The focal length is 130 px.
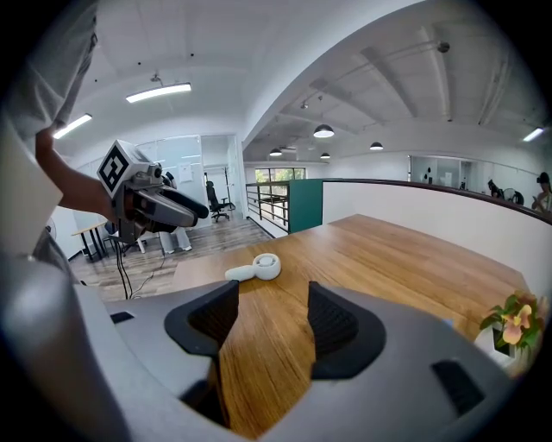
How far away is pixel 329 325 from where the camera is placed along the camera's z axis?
2.33 inches

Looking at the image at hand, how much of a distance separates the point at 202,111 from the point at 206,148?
123.6 centimetres

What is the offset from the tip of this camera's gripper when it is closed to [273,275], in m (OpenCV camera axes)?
(0.000, 0.094, 0.206)

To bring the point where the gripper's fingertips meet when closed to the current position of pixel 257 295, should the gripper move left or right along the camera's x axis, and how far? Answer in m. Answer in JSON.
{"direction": "left", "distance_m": 0.037}

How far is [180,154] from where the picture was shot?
8.480 feet

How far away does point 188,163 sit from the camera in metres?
2.720

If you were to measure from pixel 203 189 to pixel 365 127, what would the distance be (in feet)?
22.525

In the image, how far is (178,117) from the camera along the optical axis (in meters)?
2.286

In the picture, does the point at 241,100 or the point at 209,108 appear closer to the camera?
the point at 209,108

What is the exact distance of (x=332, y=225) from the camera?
64.6 centimetres

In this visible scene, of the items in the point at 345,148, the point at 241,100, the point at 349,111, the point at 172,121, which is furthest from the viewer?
the point at 345,148

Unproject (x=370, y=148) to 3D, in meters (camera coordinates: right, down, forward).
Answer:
(3.816, -2.812, 4.241)

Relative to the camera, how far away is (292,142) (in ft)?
18.247

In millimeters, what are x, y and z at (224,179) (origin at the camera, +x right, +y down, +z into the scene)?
(-2047, -1497, 4805)

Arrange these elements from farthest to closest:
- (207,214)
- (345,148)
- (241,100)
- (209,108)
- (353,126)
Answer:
(345,148), (353,126), (241,100), (209,108), (207,214)

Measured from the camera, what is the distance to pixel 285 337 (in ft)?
0.582

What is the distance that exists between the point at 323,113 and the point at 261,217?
14.441 feet

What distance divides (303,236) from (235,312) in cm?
48.6

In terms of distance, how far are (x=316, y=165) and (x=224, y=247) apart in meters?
5.818

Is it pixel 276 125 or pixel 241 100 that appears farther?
pixel 276 125

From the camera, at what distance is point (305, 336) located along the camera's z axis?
0.576 ft

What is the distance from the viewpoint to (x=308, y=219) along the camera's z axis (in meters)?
1.365

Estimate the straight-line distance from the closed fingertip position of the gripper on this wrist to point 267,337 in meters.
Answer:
0.170

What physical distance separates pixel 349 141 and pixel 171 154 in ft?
23.423

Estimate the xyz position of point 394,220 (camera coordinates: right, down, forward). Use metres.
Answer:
(0.668, 0.015, 0.587)

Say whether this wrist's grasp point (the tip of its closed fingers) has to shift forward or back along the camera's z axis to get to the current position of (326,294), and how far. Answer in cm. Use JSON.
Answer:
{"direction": "back", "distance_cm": 3.6}

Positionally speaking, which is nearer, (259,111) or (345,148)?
(259,111)
